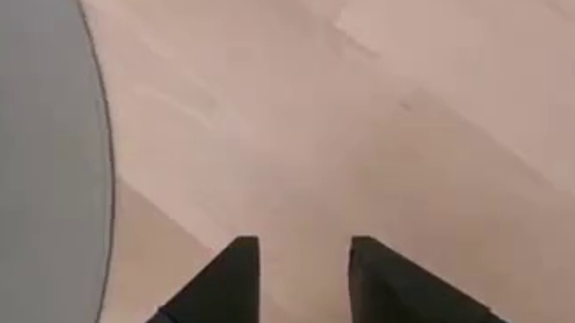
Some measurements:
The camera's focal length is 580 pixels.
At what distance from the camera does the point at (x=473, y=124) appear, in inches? The estimated depth of the point at (x=473, y=124) from the camera is 8.1 in.
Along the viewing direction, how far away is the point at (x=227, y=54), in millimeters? The point at (x=227, y=54) is at a depth of 217 mm.
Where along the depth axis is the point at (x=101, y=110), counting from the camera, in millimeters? From the lens, the point at (x=101, y=110) is about 222 mm away.
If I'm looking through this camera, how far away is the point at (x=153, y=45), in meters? From the viewpoint of this photo, the point at (x=153, y=45) is 0.221 m away.
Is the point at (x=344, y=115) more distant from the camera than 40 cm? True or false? false
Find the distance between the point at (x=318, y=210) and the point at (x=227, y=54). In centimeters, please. distance from the point at (x=318, y=210) to the point at (x=227, y=54) is roughly 6.7 cm
